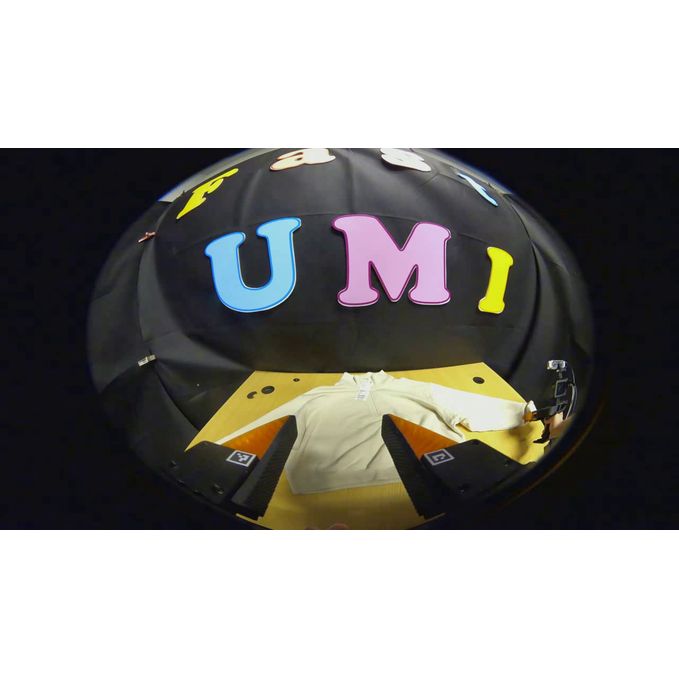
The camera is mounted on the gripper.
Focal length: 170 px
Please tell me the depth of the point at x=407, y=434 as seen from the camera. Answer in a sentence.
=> The distance from the camera to the point at x=407, y=434 is 10.2cm.
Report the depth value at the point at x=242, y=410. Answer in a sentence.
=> Along the camera's viewing axis, the point at x=242, y=410 is 46.1cm out.
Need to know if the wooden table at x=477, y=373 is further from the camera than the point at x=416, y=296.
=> Yes.
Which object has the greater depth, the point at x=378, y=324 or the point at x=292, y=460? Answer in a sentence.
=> Of the two, the point at x=378, y=324 and the point at x=292, y=460, the farther is the point at x=378, y=324.
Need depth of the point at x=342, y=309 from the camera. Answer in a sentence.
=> The z-distance from the camera to the point at x=342, y=309 is 47.3cm.
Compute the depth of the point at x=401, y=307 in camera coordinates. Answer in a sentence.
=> The scene depth at the point at x=401, y=307 is 45.2cm.
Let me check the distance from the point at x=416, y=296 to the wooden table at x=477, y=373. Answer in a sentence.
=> From the point at x=416, y=296 to the wooden table at x=477, y=373 it is 46.3cm.
